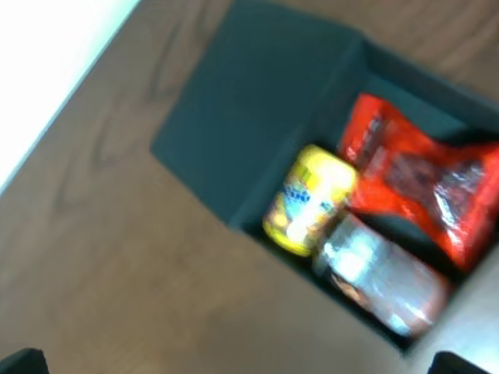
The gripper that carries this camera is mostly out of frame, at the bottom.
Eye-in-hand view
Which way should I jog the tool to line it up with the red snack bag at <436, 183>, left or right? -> right
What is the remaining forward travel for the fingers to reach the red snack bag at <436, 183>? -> 24.8 centimeters
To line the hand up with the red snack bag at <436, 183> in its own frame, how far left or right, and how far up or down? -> right 16.8 centimeters and down 4.5 centimeters
